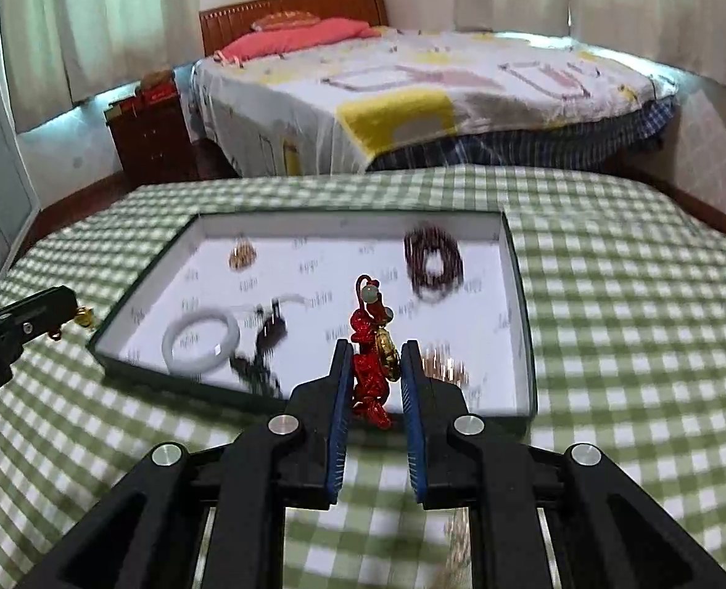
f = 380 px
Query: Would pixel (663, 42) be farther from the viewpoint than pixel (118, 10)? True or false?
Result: False.
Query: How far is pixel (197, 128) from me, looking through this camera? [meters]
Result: About 2.20 m.
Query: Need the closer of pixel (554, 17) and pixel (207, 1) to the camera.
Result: Pixel (554, 17).
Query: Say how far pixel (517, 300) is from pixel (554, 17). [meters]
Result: About 1.74 m.
